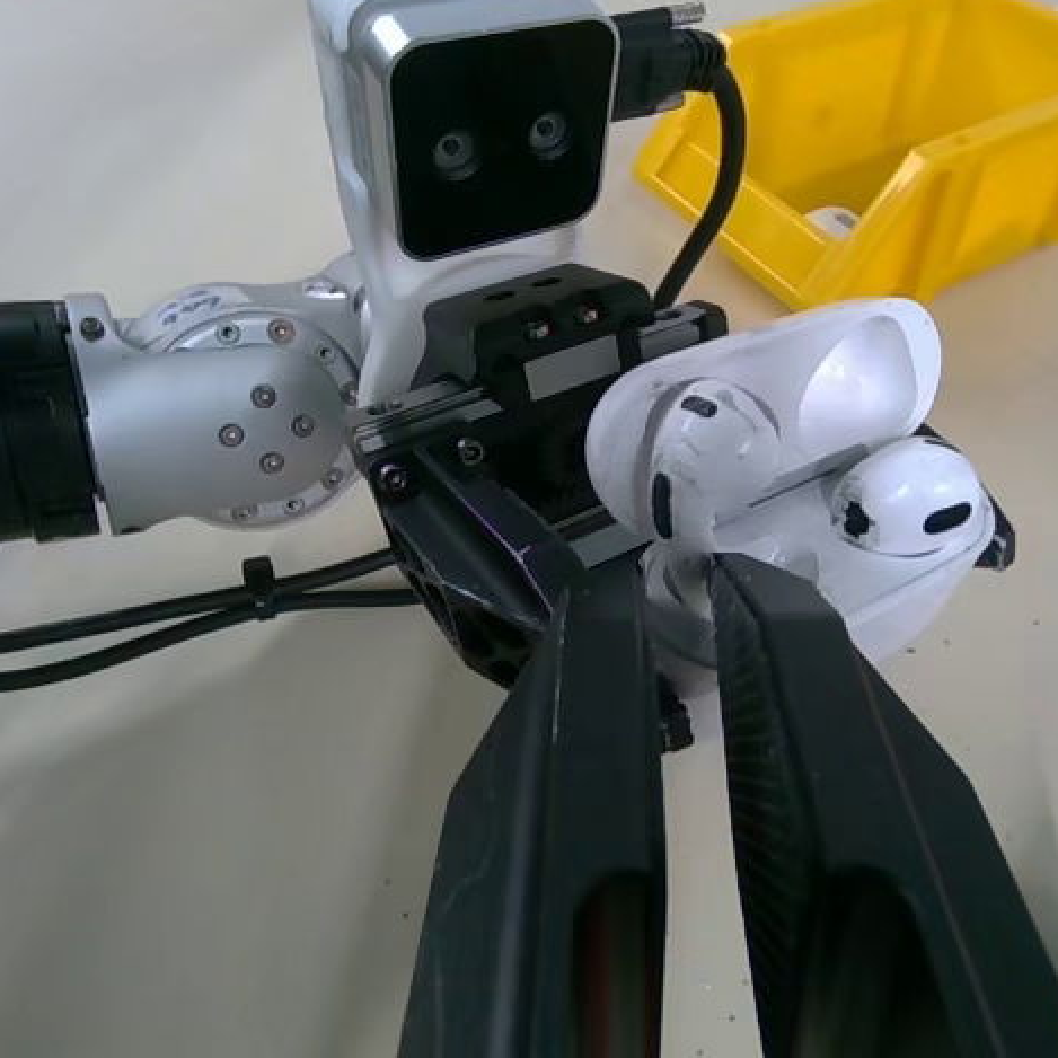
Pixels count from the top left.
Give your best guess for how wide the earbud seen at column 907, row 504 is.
Around 2.1 cm, I'd say.
